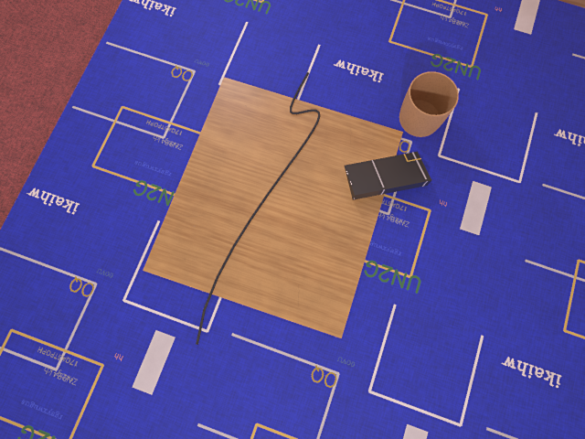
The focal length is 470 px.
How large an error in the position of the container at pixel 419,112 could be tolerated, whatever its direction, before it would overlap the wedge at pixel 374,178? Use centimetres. 2
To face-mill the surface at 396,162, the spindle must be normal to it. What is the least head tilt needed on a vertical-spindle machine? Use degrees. 23
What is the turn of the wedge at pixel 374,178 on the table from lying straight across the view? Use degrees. 12
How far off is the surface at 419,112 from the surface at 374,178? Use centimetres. 10
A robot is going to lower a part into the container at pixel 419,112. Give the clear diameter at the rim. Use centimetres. 6
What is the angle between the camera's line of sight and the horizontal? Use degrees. 75
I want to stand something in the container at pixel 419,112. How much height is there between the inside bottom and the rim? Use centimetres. 6
